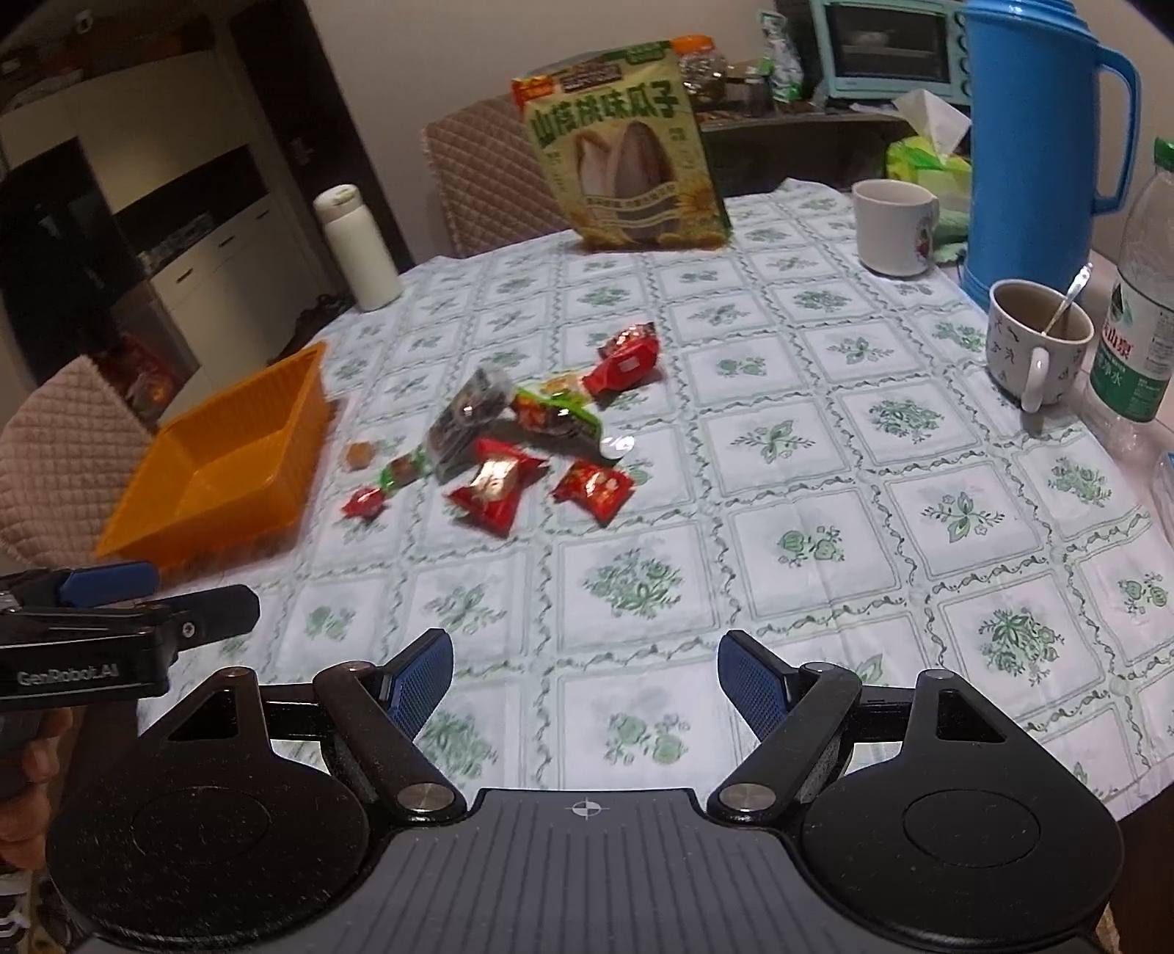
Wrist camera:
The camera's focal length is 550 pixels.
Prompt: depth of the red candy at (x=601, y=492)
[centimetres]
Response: 33.5

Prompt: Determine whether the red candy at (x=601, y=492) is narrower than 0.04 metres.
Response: Yep

